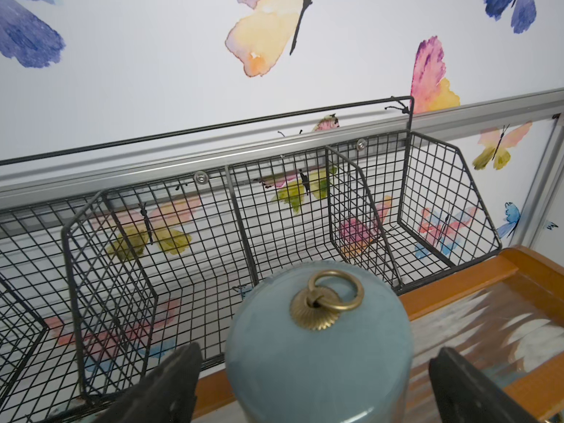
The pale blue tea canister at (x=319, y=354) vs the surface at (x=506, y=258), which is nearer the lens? pale blue tea canister at (x=319, y=354)
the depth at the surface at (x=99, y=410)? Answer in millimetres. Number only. 190
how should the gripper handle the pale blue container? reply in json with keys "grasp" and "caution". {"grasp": "close the fingers evenly around opposite sides of the body", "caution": "grip gently and don't lift by the top, as the lid may come off"}
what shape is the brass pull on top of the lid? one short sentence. it's a round ring.
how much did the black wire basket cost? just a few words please can't tell from a photo
